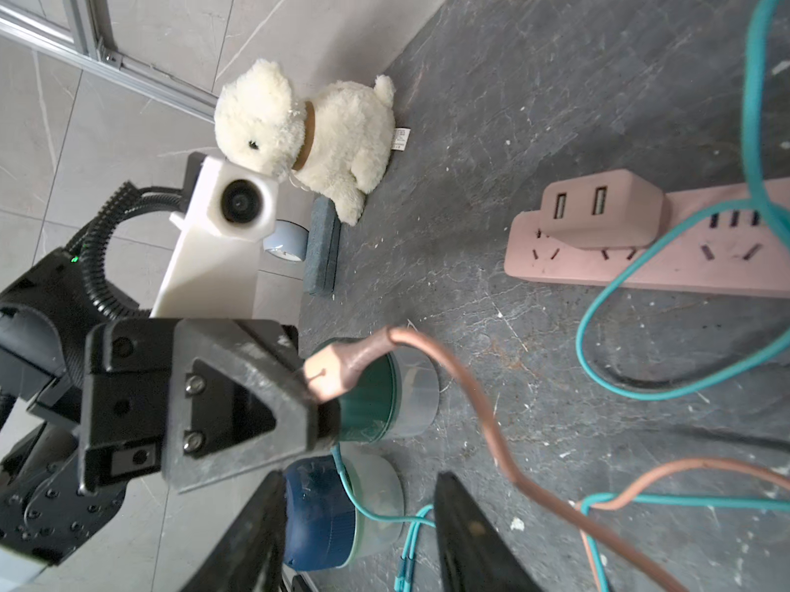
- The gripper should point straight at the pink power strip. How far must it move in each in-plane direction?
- Right by 0.162m, up by 0.037m.
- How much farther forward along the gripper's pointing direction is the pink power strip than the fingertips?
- 0.079m.
